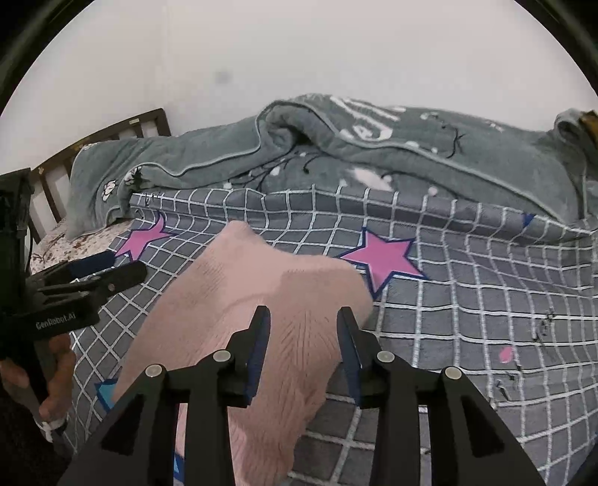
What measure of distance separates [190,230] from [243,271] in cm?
25.5

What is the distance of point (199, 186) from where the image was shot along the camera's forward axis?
43.5 centimetres

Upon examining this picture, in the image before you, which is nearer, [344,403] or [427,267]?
[344,403]

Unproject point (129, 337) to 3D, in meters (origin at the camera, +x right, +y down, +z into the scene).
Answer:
(-0.223, 0.107, 0.220)

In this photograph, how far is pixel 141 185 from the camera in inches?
17.96

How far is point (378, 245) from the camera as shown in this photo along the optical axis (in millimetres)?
311

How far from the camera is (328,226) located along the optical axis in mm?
356

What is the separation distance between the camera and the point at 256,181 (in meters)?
0.398

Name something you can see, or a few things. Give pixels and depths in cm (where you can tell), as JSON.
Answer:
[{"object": "dark wooden headboard", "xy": [112, 131]}, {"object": "grey-green plush blanket", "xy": [373, 161], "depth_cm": 33.7}, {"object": "white wall", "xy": [299, 56], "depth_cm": 53.8}]

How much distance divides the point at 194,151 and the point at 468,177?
56.5 cm

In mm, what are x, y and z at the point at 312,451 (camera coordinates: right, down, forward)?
(7, 149, 128)

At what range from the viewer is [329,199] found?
0.347 meters

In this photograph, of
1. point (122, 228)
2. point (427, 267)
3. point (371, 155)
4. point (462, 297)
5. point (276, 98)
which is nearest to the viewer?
point (462, 297)

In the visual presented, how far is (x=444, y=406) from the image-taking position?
0.052m

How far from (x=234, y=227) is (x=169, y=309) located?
155 millimetres

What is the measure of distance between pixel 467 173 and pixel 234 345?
0.369m

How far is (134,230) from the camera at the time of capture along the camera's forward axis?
45.5cm

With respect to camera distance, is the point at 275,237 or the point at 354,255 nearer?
the point at 354,255
